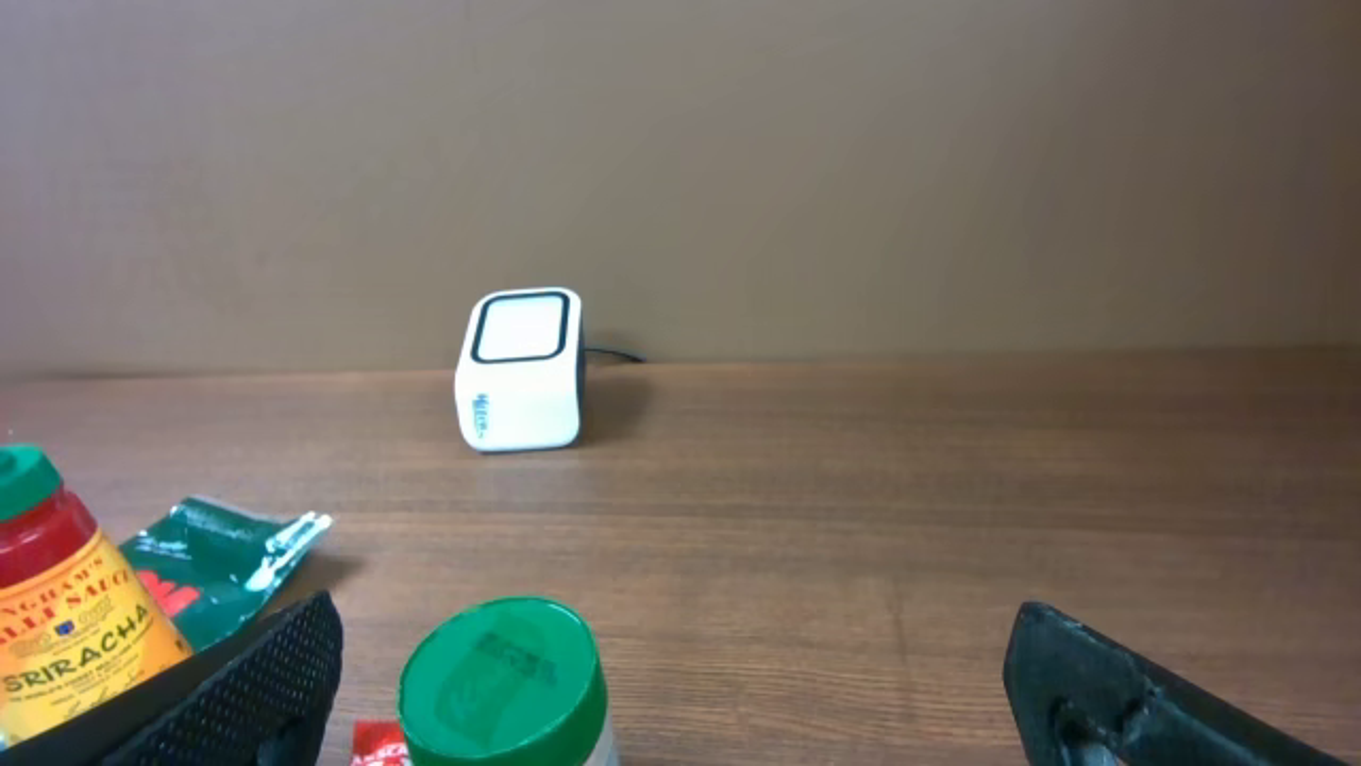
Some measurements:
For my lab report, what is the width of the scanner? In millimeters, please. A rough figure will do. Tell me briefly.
Just about 94 mm.
